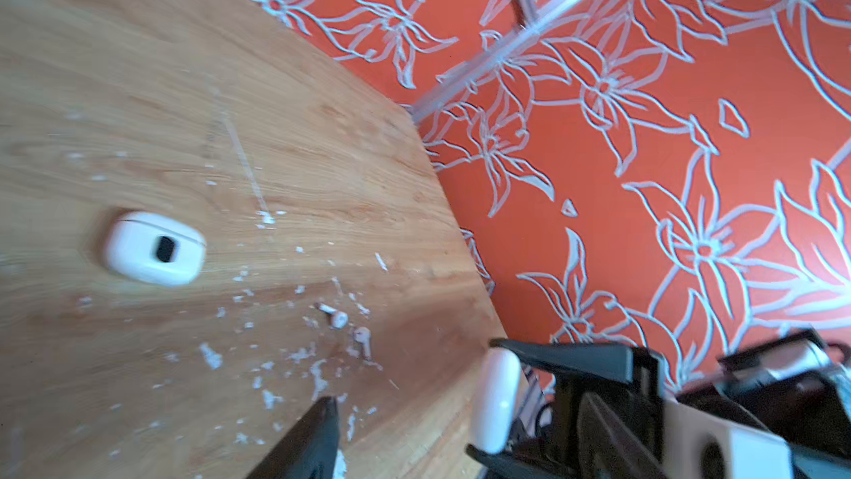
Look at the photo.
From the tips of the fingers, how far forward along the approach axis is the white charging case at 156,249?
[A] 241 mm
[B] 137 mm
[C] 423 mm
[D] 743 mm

B

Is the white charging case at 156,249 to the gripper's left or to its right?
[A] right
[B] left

B

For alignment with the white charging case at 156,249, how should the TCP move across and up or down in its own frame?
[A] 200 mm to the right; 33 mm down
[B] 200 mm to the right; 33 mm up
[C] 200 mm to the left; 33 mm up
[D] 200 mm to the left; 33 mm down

D

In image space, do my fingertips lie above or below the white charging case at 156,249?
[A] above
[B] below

B

